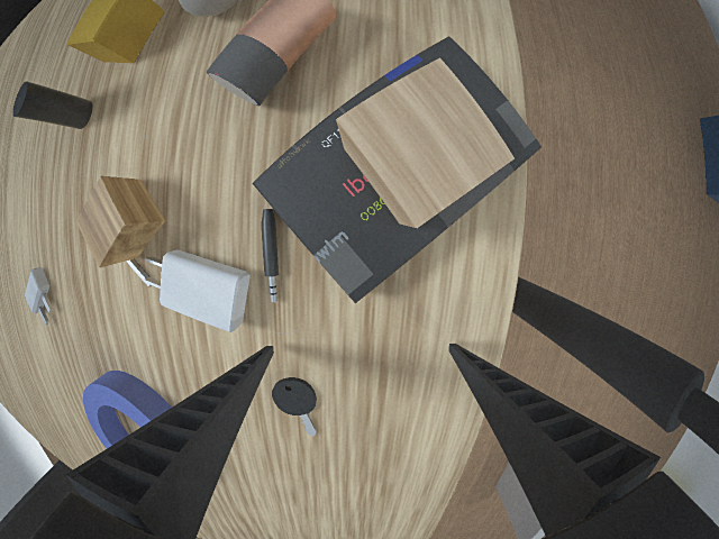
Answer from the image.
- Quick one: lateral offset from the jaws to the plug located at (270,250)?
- Approximately 44 mm to the left.
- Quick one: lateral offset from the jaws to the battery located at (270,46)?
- Approximately 40 mm to the left.
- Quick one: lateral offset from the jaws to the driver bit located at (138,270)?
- Approximately 135 mm to the left.
